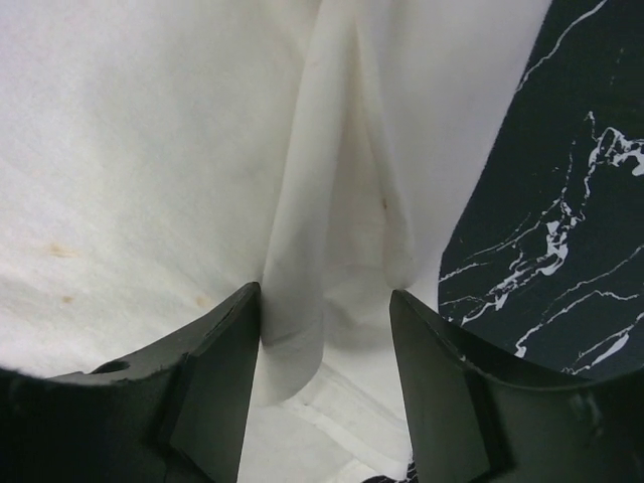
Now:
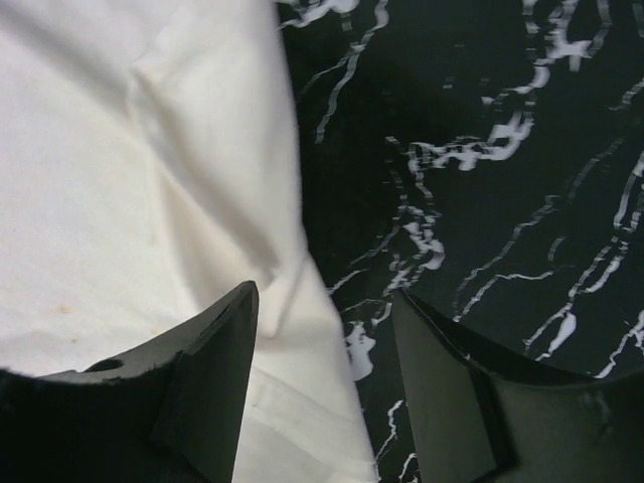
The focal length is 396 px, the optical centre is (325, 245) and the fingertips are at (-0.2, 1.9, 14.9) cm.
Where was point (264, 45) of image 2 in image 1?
out of view
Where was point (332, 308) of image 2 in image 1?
[434, 300]
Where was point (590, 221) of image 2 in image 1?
out of view
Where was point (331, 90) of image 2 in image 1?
[567, 26]
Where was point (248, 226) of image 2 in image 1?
[392, 192]
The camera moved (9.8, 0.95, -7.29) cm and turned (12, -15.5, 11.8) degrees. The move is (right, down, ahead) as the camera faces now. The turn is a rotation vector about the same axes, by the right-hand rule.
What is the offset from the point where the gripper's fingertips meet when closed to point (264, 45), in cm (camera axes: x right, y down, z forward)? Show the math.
In image 1: out of view, so can't triangulate
Depth by eye ≈ 17.0 cm
Right of the camera = (x − centre x) × depth / focal length = (264 − 325) × 17.0 / 396 = -2.6 cm
Down from the camera = (y − centre y) × depth / focal length = (45 − 245) × 17.0 / 396 = -8.6 cm
From the fingertips = (right, down, depth) − fingertips = (-2.6, -8.6, 17.0) − (-0.2, 1.9, 14.9) = (-2.4, -10.5, 2.1) cm
Between the fingers? no
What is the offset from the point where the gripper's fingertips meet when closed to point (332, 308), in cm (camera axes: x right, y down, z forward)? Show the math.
In image 1: (434, 300)
Lens distortion: small
Corrected for the turn = (434, 300) rotated by (-12, 15.5, -11.8) degrees = (592, 361)
Shift in x = 592 − 332 = 260 px
Pixels from centre = 592 − 325 = 267 px
Depth = (focal length × move right − pixels from centre × move ahead) / shift = (396 × 9.8 − 267 × (-7.29)) / 260 = (3880.8 − (-1946.43)) / 260 = 5827.23 / 260 = 22.4 cm
Right of the camera = (x − centre x) × depth / focal length = (332 − 325) × 22.4 / 396 = 0.4 cm
Down from the camera = (y − centre y) × depth / focal length = (308 − 245) × 22.4 / 396 = 3.6 cm
From the fingertips = (right, down, depth) − fingertips = (0.4, 3.6, 22.4) − (-0.2, 1.9, 14.9) = (0.6, 1.7, 7.5) cm
Between the fingers? no
